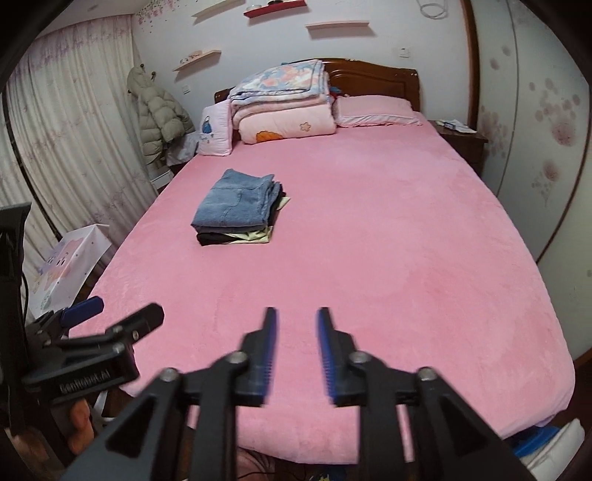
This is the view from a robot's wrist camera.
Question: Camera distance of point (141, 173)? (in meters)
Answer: 1.725 meters

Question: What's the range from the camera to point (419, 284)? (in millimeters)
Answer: 484 millimeters

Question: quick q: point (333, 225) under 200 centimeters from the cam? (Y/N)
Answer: Y

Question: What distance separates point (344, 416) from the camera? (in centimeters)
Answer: 32.0 centimeters

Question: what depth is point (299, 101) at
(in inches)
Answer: 45.1 inches

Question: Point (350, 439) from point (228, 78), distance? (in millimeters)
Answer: 2472 millimeters

